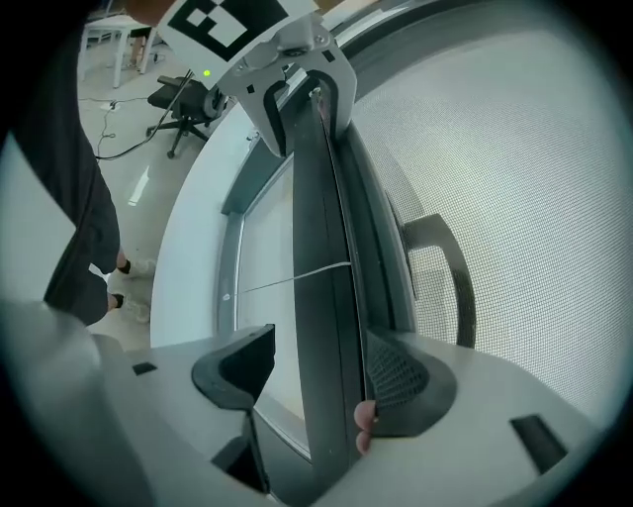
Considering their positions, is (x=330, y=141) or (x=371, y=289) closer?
(x=371, y=289)

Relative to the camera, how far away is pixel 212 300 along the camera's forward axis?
59.2cm

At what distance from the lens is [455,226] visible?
0.120 metres

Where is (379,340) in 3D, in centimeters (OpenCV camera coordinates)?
(3.9, 5.7, 8.7)

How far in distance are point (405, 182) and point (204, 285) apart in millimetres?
804

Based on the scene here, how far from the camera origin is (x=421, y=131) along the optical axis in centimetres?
15.3

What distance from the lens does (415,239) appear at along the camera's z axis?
12.3 centimetres

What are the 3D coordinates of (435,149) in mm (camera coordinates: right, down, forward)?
(150, -135, 139)

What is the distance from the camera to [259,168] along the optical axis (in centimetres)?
49.1

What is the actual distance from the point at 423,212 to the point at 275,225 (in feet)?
1.429

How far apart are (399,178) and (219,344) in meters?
0.245

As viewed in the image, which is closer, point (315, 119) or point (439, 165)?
point (439, 165)

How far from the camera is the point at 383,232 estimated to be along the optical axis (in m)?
0.116

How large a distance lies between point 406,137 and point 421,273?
20.1cm

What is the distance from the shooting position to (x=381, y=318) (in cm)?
10.9

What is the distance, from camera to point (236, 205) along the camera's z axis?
26.05 inches

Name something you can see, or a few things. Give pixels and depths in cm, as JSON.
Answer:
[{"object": "bar", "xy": [326, 278], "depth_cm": 13.9}]
